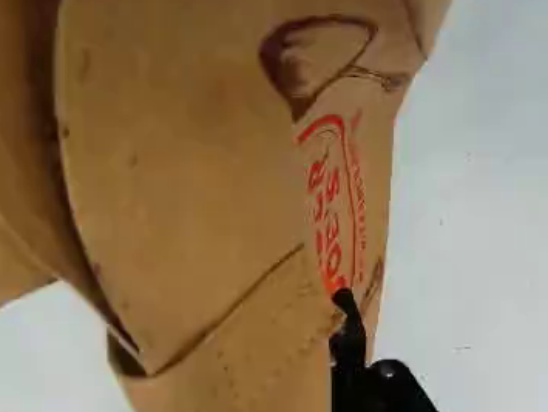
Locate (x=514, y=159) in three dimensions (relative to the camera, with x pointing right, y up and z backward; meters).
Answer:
(0.402, 0.078, -0.583)

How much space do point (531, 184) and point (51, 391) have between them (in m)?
0.899

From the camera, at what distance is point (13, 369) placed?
0.652 m

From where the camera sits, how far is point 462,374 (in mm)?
663

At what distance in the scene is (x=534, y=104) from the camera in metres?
0.565

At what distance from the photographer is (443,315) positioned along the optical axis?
2.096 feet

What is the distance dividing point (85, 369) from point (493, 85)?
824 millimetres

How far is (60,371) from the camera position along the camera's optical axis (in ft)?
2.146

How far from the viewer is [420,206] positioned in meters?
0.599

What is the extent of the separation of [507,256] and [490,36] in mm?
369

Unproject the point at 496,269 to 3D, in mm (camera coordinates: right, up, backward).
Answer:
(397, -113, -622)

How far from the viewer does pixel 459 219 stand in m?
0.603

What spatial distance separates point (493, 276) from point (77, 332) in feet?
2.371

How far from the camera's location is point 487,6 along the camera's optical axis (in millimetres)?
537

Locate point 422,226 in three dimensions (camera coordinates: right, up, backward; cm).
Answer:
(25.2, -3.4, -60.6)

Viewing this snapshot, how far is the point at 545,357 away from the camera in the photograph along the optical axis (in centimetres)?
65.6
